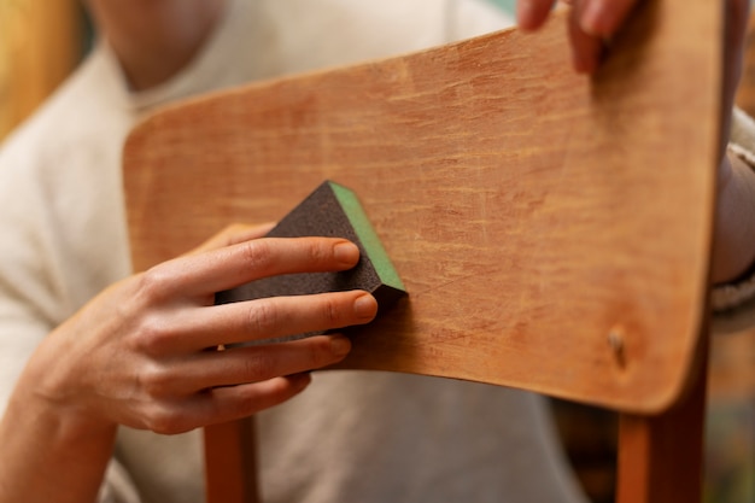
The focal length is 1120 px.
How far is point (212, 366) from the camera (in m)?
0.527
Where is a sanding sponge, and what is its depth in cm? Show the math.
Location: (329, 222)
Edge pixels: (216, 294), (378, 241)
Size in the image = sqrt((378 - 216)^2 + (294 - 241)^2) = 170 px
True size ≈ 8.3 cm
Depth = focal length * true size / size in the image = 1120 * 8.3 / 170 = 54.7 cm
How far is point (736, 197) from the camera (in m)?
0.540
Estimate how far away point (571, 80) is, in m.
0.471
